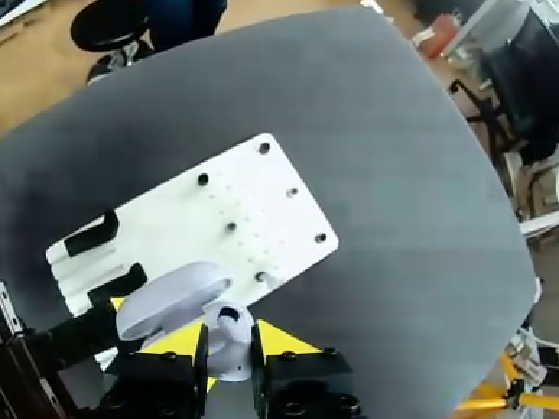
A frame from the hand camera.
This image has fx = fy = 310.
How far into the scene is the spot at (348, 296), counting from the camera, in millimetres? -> 341
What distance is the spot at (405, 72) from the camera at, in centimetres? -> 46.7
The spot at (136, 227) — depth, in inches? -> 11.7
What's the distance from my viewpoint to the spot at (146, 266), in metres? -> 0.289
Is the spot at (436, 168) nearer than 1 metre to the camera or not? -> yep
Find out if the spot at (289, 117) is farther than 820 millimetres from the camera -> nope
